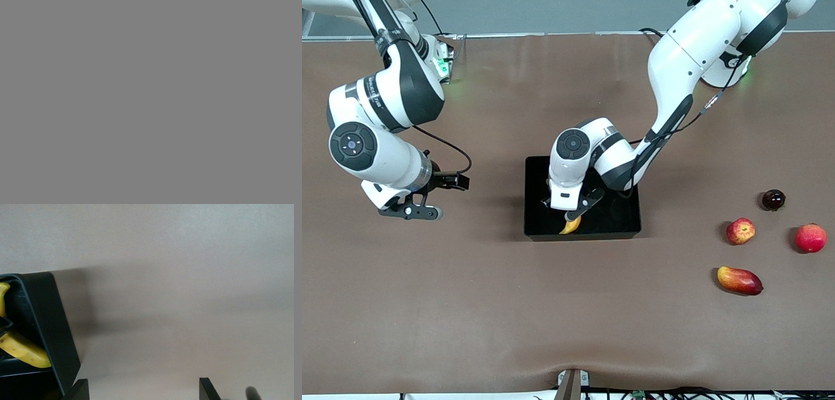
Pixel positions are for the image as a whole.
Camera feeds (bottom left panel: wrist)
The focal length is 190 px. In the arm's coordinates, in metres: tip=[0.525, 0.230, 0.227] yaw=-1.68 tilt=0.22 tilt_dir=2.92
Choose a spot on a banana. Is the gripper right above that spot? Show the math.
Banana: at (24, 354)
Where the gripper would land: (152, 305)
Error right in the image ≈ -0.253 m
Error up in the image ≈ -0.086 m
Image right, in the arm's axes = (cos(yaw), sin(yaw)) = (cos(-1.68), sin(-1.68)) = (-0.109, -0.994)
Image up, in the arm's axes = (-sin(yaw), cos(yaw)) = (0.994, -0.109)
Move = error right · image right + error up · image up = -0.253 · (-0.109, -0.994) + (-0.086) · (0.994, -0.109) = (-0.058, 0.261) m
New position = tip + move = (0.525, 0.230) + (-0.058, 0.261) = (0.467, 0.491) m
Length of the move = √((-0.058)² + 0.261²) = 0.267 m
Lined up (within 0.02 m)? 0.267 ≥ 0.02, so no
